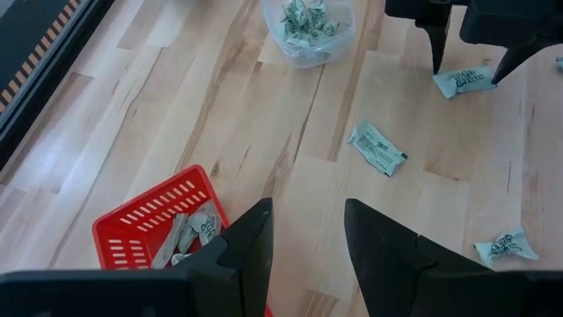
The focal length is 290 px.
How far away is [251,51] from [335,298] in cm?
30.8

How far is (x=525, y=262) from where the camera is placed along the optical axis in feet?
0.81

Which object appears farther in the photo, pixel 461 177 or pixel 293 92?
pixel 293 92

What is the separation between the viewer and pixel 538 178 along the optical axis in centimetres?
27.2

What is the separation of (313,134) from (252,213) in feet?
0.79

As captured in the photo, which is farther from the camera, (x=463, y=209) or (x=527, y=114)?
(x=527, y=114)

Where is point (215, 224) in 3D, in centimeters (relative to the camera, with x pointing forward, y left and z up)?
(28.5, 6.8, -6.3)

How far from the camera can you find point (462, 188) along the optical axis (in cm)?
27.8

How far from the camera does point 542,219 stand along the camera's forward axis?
259 millimetres

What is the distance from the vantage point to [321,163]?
1.008 feet

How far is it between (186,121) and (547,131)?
1.292 feet

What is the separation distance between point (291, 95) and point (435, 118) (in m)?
0.16

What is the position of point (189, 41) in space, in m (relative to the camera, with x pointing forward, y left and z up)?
(0.397, 0.132, 0.167)

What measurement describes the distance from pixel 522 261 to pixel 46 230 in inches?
19.17

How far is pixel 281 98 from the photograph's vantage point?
0.34 m

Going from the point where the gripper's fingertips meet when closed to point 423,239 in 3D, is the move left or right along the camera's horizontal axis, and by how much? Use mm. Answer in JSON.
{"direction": "right", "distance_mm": 25}

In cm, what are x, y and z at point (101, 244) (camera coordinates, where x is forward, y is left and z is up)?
(24.8, 16.0, -7.3)

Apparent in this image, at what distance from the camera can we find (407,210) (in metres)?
0.28

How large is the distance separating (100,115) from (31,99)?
99 millimetres

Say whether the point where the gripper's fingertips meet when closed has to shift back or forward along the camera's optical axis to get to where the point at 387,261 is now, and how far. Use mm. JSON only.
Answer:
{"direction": "back", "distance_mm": 38}

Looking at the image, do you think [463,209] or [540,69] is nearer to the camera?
[463,209]

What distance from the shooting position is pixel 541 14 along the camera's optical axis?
7.53 inches

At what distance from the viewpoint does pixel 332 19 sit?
37.2cm

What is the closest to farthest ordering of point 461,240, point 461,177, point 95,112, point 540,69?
point 461,240 → point 461,177 → point 540,69 → point 95,112

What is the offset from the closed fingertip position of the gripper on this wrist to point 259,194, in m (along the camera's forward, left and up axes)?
(0.194, 0.035, -0.016)

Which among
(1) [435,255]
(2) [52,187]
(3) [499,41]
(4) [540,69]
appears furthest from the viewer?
(2) [52,187]

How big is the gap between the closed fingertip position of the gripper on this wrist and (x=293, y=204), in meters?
0.19
